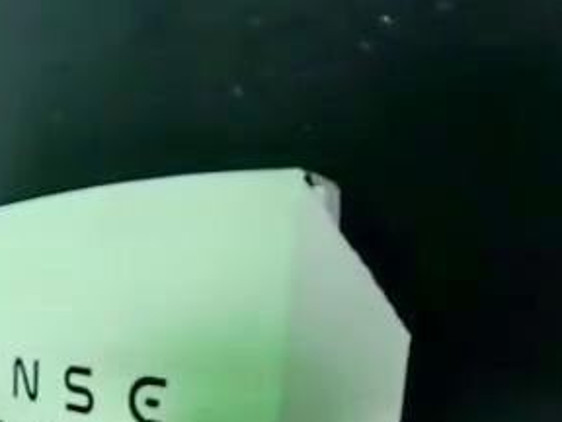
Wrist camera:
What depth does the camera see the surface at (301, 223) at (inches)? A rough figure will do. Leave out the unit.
4
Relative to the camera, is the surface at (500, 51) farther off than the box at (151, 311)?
Yes.
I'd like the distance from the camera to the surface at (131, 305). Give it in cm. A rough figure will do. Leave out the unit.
11
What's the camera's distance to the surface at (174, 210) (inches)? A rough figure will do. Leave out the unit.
5
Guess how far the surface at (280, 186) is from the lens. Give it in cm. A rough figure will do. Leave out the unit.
11
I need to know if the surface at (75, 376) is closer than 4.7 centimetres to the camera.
No.
